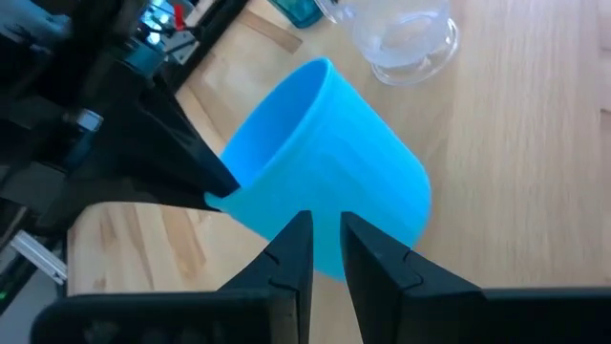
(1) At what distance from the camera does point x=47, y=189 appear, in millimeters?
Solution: 114 millimeters.
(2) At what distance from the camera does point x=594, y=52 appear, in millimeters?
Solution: 168 millimeters.
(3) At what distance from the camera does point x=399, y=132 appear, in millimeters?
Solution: 221 millimeters.
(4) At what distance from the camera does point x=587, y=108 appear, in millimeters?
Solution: 159 millimeters.
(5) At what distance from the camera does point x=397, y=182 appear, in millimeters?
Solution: 146 millimeters.
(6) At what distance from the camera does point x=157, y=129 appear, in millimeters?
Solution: 123 millimeters.
